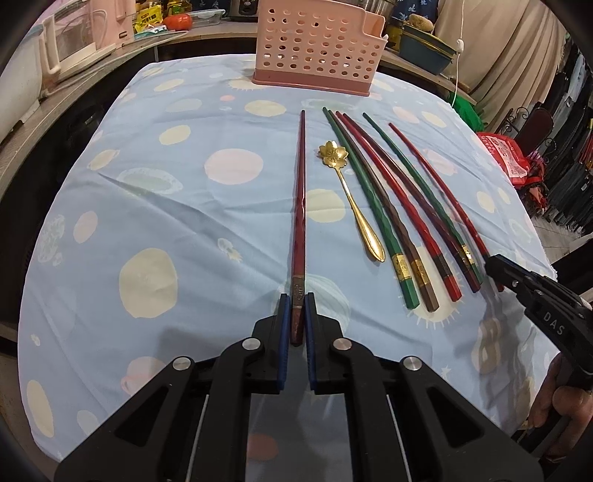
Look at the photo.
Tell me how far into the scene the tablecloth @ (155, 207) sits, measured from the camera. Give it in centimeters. 14.5 cm
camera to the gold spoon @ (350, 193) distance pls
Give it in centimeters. 17.8 cm
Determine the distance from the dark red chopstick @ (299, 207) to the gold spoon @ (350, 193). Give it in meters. 0.047 m
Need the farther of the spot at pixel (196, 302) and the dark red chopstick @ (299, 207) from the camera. The dark red chopstick @ (299, 207)
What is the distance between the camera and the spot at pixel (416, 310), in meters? 0.134 m
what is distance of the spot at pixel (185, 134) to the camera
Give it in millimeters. 191 mm
